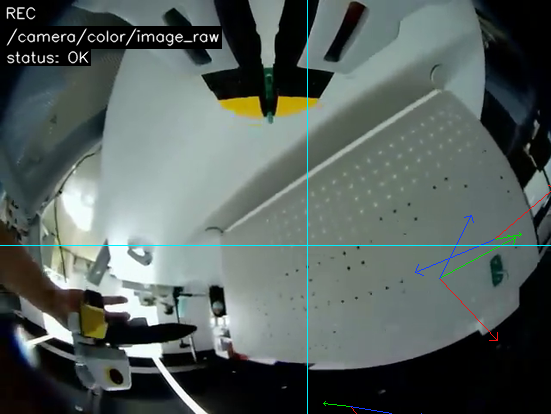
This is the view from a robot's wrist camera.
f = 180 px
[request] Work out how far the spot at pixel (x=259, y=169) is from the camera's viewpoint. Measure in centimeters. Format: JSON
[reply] {"value_cm": 33.8}
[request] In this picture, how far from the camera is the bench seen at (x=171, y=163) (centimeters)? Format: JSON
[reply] {"value_cm": 27.8}
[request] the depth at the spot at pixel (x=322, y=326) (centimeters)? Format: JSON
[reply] {"value_cm": 25.7}
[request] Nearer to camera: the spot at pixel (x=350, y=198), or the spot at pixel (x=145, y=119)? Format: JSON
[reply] {"value": "spot at pixel (x=145, y=119)"}
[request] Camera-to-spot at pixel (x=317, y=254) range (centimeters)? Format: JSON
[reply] {"value_cm": 31.2}
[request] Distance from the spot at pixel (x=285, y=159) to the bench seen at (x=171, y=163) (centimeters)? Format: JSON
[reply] {"value_cm": 20.4}
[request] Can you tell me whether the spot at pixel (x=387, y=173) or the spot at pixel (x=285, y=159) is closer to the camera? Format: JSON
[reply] {"value": "spot at pixel (x=387, y=173)"}
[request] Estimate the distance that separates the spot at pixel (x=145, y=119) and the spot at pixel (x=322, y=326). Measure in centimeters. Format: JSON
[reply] {"value_cm": 42.9}
